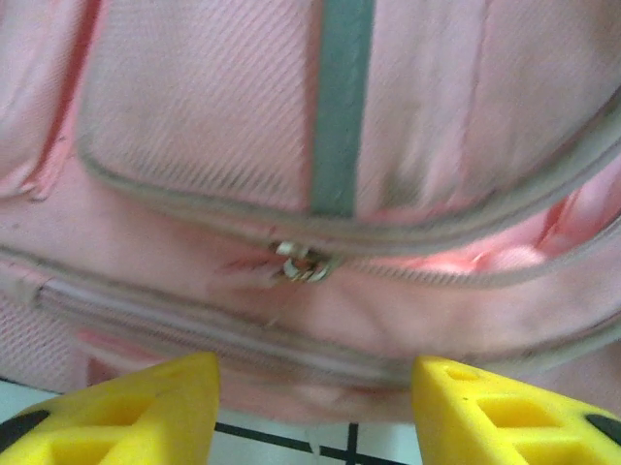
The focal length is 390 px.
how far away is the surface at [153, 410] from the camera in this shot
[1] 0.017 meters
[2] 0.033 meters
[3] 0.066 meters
[3]
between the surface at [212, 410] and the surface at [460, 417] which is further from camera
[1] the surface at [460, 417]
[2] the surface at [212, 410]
[2]
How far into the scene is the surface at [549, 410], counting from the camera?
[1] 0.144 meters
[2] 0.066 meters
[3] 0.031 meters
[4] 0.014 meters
[2]
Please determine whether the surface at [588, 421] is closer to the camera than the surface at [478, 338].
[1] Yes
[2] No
[1]
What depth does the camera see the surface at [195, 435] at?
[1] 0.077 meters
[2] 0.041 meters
[1]
